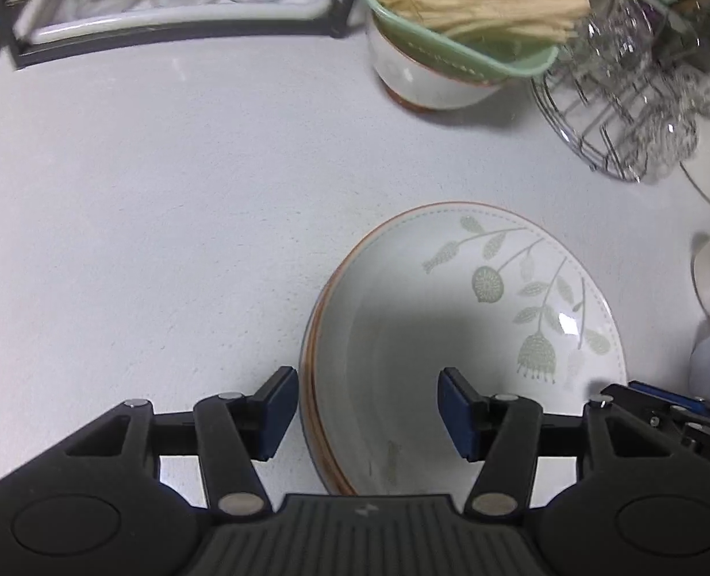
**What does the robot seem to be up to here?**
It seems to be reaching for the edge of a plate, perhaps to pick it up.

**Distance of the white bowl @ (x=422, y=83) from camera < 420 mm? Yes or no?**
yes

**Estimate the distance that separates the white bowl @ (x=422, y=83) and the leaf-patterned plate @ (x=462, y=341).**
167 mm

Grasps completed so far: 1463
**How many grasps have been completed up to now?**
1463 grasps

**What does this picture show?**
It shows a black two-fingered gripper over a patterned plate on a white surface, with other dishes and glassware nearby.

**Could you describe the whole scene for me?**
A black gripper with two fingers is held over a pale plate decorated with leaves and flowers, resting on a white surface. Behind it, a green dish holding thin pale sticks sits on top of a white bowl. At the upper right there is a metal wire rack with clear glassware.

